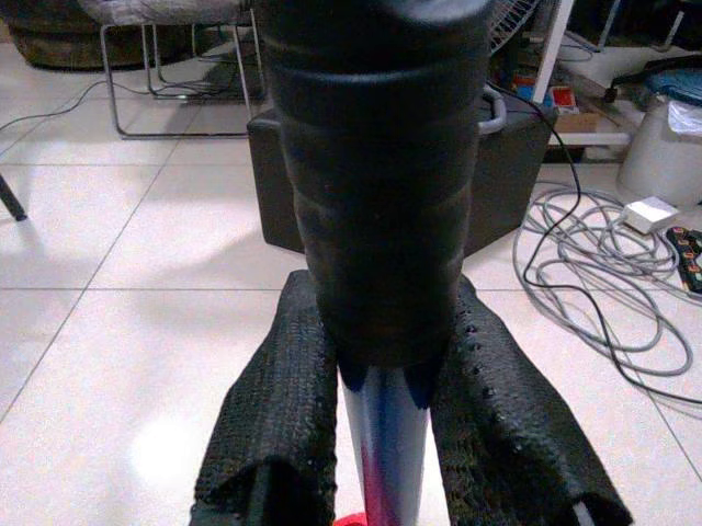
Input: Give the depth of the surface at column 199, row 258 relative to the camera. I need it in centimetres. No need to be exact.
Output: It's about 104 centimetres away.
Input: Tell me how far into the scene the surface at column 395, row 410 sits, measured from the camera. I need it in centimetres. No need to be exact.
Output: Somewhere near 8 centimetres.
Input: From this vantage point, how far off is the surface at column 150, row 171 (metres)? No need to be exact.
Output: Approximately 1.33 metres.
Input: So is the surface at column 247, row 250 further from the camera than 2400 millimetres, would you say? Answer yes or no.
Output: no
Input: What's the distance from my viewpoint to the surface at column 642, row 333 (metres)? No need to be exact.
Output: Estimated at 0.91 metres.
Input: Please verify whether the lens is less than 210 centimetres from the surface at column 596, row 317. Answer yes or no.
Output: yes
